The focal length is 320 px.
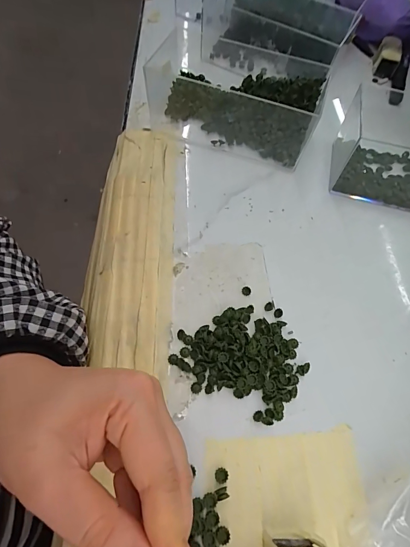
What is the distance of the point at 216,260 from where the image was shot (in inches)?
11.63

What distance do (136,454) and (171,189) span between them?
25.3 cm

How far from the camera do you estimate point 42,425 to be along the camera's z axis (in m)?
0.141

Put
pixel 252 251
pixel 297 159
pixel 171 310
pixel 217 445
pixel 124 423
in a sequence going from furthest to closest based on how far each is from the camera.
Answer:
pixel 297 159 > pixel 252 251 > pixel 171 310 > pixel 217 445 > pixel 124 423

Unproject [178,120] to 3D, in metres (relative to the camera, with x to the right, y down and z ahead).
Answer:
(-0.032, -0.181, 0.375)

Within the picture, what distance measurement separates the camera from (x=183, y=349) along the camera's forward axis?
255 mm

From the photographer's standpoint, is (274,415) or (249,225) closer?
(274,415)

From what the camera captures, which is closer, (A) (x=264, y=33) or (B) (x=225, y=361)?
(B) (x=225, y=361)

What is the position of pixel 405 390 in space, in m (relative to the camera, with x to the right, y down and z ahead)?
(0.158, 0.092, 0.255)

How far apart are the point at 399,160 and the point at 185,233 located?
269 millimetres

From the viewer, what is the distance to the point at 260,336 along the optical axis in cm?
26.0

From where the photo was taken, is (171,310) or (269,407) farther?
(171,310)

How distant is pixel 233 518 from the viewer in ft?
0.684

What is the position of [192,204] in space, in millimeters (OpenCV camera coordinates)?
(-13, -70, 321)

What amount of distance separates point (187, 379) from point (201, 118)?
0.961 ft

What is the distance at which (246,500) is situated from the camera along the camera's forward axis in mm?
214

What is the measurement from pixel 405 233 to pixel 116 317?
28.9cm

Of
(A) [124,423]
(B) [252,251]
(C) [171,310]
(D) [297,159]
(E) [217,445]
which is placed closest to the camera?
(A) [124,423]

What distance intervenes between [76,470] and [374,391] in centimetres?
22.0

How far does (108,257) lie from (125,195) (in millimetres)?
71

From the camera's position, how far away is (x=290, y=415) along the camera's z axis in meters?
0.240

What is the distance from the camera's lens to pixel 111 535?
0.128 metres

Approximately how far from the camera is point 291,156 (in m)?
0.346
